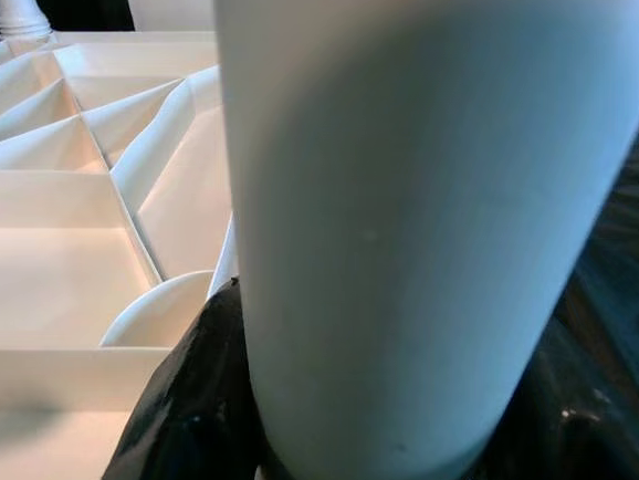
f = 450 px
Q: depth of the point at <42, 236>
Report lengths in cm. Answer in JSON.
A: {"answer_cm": 22.0}
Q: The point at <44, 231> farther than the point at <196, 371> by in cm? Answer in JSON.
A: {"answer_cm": 16.2}
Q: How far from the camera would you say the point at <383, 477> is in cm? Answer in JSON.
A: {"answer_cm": 5.6}
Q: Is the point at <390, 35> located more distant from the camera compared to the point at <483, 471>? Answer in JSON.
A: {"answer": false}
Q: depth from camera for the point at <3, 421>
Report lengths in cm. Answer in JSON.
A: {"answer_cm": 13.5}
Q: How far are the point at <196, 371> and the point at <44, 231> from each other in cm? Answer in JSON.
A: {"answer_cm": 20.3}
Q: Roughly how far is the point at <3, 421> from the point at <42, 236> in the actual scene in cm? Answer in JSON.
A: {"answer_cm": 11.0}
